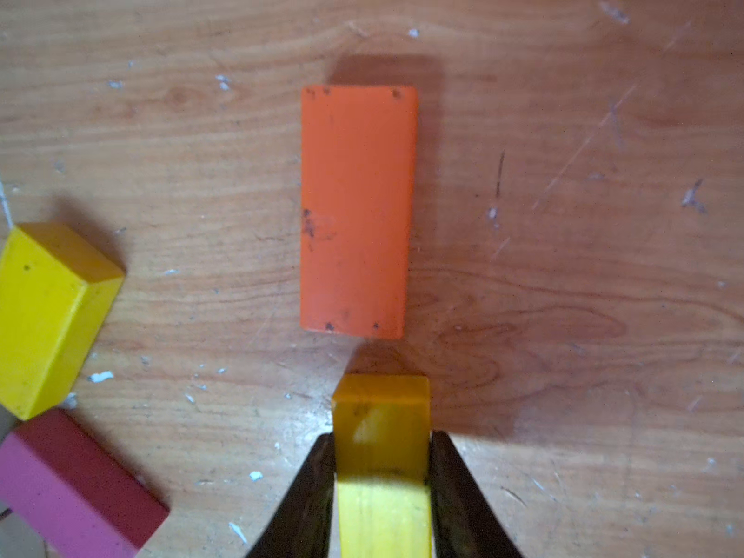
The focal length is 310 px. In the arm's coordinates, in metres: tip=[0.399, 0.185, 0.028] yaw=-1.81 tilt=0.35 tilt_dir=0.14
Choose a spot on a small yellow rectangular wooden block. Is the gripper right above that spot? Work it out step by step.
Small yellow rectangular wooden block: pixel (381, 410)
Where the gripper would land: (386, 450)
Error right in the image ≈ 0.000 m
Error up in the image ≈ 0.017 m
Image right, in the arm's axes = (cos(yaw), sin(yaw)) = (cos(-1.81), sin(-1.81)) = (-0.237, -0.972)
Image up, in the arm's axes = (-sin(yaw), cos(yaw)) = (0.972, -0.237)
Move = error right × image right + error up × image up = 0.000 × (-0.237, -0.972) + 0.017 × (0.972, -0.237) = (0.017, -0.004) m
New position = tip + move = (0.399, 0.185) + (0.017, -0.004) = (0.416, 0.181) m
Length of the move = √(0.017² + (-0.004)²) = 0.017 m
Lined up (within 0.02 m)? 0.017 < 0.02, so yes
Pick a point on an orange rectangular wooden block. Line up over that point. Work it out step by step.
Orange rectangular wooden block: pixel (357, 207)
Where the gripper would land: (386, 450)
Error right in the image ≈ -0.007 m
Error up in the image ≈ 0.068 m
Image right, in the arm's axes = (cos(yaw), sin(yaw)) = (cos(-1.81), sin(-1.81)) = (-0.237, -0.972)
Image up, in the arm's axes = (-sin(yaw), cos(yaw)) = (0.972, -0.237)
Move = error right × image right + error up × image up = -0.007 × (-0.237, -0.972) + 0.068 × (0.972, -0.237) = (0.068, -0.009) m
New position = tip + move = (0.399, 0.185) + (0.068, -0.009) = (0.467, 0.176) m
Length of the move = √(0.068² + (-0.009)²) = 0.069 m
Lined up before the move (within 0.02 m)? 0.069 ≥ 0.02, so no
